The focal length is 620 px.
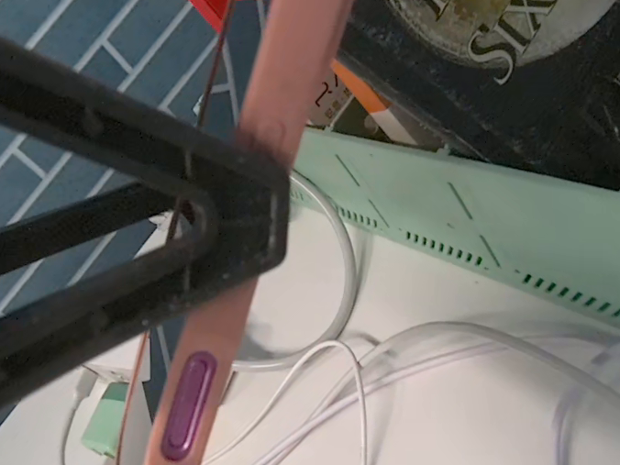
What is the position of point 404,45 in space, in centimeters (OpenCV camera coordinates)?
(3.4, -6.3, 23.8)

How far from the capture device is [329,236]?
41.6 centimetres

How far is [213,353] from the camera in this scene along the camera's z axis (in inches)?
4.55

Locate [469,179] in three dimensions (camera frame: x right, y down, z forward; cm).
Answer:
(6.2, -1.8, 25.3)

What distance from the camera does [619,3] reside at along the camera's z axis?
0.250 meters

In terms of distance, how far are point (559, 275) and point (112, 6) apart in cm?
44.5

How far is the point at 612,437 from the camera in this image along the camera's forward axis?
25.0 cm

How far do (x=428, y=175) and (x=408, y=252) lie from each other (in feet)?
0.331

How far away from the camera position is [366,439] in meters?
0.308

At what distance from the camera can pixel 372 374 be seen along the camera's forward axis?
0.331 m

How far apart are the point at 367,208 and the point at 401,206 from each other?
0.040 metres

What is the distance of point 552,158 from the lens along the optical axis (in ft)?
0.852

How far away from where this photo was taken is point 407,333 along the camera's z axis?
334mm

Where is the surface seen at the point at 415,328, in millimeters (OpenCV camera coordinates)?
(55, 49, 332)

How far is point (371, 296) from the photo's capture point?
0.365 metres
